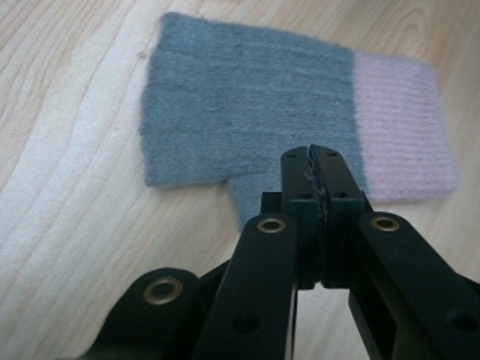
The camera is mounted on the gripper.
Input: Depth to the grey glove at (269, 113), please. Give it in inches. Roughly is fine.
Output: 6 in.
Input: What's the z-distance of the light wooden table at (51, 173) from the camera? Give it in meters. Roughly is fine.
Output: 0.14 m.
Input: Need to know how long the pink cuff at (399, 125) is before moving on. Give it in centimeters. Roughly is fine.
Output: 8 cm.
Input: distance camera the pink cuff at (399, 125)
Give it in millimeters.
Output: 173 mm.
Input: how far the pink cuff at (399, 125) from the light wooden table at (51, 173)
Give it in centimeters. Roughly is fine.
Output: 17 cm.
